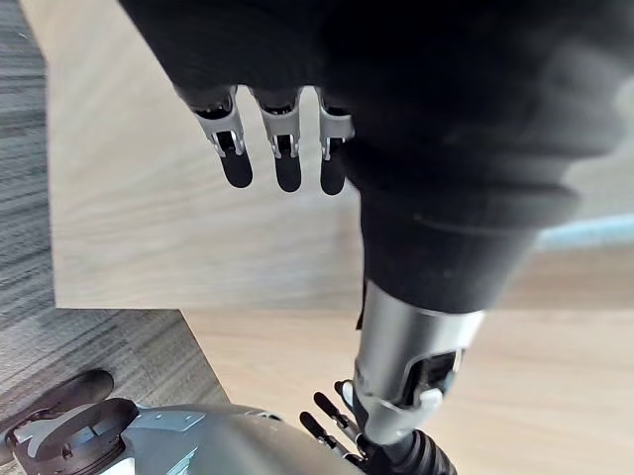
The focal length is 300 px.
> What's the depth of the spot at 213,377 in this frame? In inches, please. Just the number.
29.7
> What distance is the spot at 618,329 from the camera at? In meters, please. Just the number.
0.251
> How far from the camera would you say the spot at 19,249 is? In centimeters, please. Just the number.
49.7
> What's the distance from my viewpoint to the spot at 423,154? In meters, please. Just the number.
0.049
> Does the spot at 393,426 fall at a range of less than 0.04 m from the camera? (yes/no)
no
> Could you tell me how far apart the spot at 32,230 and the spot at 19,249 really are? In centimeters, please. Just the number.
3.8
